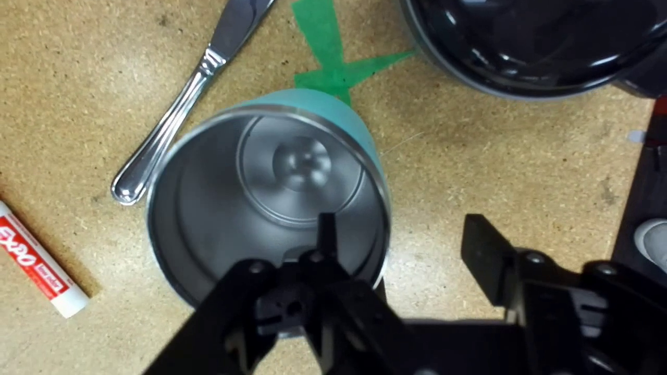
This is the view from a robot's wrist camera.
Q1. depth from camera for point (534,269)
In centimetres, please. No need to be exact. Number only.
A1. 12

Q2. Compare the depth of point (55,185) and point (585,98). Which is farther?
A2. point (55,185)

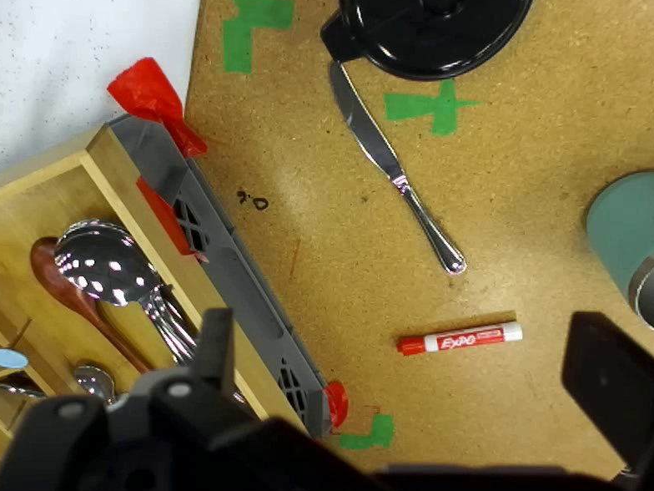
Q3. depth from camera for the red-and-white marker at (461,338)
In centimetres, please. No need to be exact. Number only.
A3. 64

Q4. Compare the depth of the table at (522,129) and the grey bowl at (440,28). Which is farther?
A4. table

